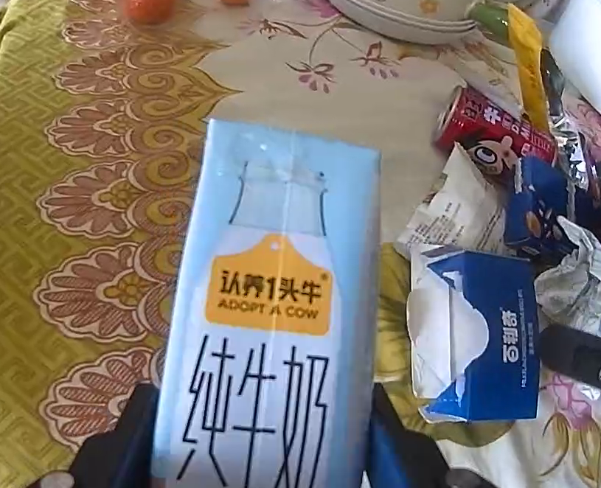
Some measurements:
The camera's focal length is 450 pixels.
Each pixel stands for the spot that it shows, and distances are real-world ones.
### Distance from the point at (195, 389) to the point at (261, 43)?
320 mm

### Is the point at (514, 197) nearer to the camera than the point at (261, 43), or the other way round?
The point at (514, 197)

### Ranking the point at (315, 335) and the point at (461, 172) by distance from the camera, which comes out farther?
The point at (461, 172)

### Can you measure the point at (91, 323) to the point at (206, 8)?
298 mm

